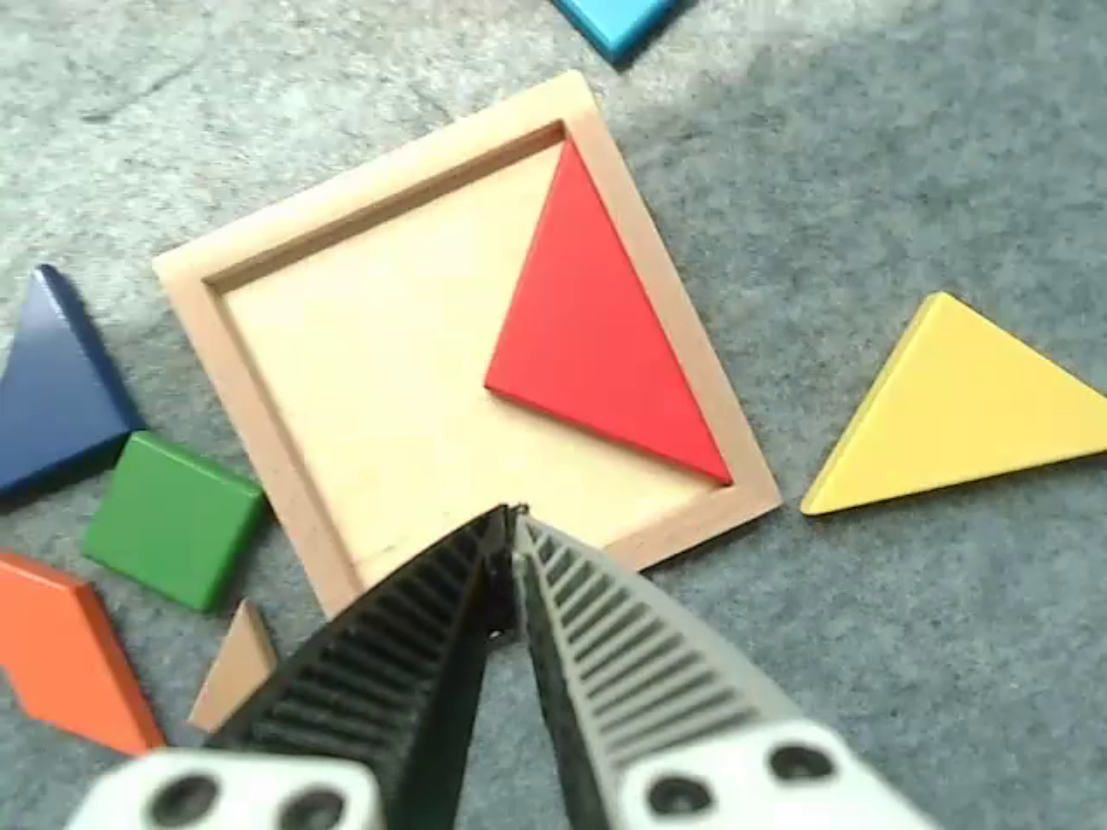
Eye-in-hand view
| the red triangle at (597, 331) z distance from camera | 203 millimeters |
| breadth of the green square at (173, 519) | 37 millimeters |
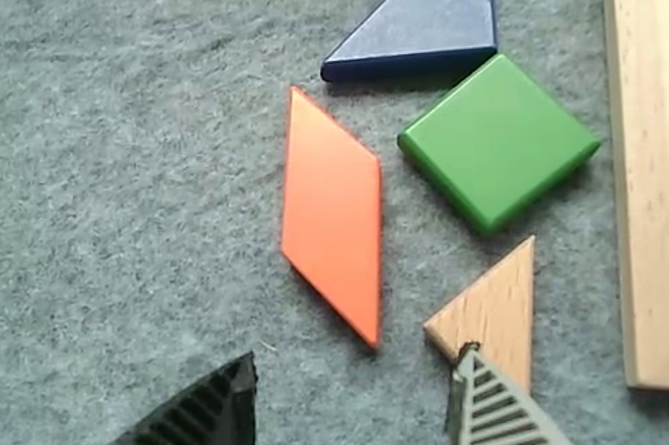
| the green square at (498, 140) z distance from camera | 154 millimeters |
